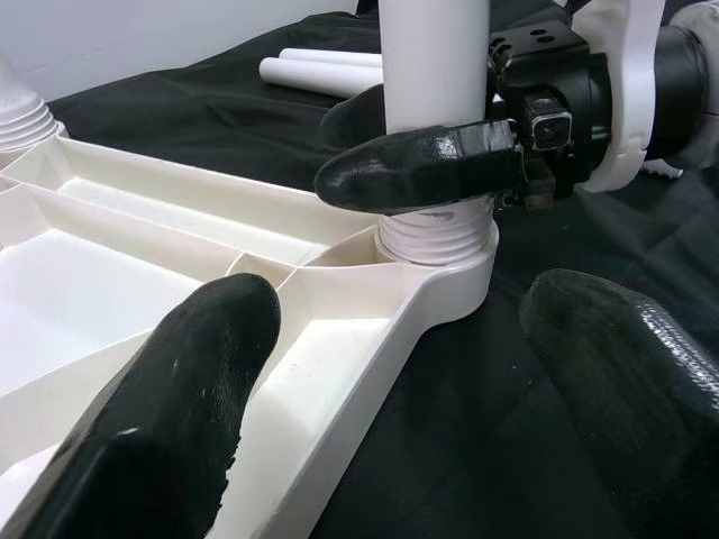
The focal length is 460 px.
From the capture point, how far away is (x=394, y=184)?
0.493 feet

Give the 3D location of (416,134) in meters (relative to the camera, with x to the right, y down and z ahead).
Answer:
(0.017, -0.044, 0.150)

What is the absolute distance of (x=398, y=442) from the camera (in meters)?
0.170

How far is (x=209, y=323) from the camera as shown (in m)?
0.074

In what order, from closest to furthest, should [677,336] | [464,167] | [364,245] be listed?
1. [677,336]
2. [464,167]
3. [364,245]

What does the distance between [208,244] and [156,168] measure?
10.3 cm

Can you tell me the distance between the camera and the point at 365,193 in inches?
6.09

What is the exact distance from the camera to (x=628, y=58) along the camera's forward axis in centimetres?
14.4

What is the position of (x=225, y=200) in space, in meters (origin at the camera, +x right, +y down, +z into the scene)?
(-0.080, -0.039, 0.264)

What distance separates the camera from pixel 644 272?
0.739ft

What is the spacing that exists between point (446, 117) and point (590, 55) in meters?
0.050

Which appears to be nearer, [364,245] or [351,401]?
[351,401]

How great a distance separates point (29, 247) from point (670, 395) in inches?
12.92

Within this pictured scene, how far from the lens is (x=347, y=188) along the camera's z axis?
0.510ft

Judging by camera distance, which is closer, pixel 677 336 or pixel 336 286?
pixel 677 336

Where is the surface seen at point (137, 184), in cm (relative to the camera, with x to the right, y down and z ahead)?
(-15.1, -5.5, 30.3)

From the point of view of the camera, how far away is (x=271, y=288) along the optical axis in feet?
0.319

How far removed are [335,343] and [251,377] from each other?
114 mm

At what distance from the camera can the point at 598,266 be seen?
23.2 cm

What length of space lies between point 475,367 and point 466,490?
0.052m

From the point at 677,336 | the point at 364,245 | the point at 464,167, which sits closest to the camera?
the point at 677,336

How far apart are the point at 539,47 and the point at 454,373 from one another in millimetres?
126
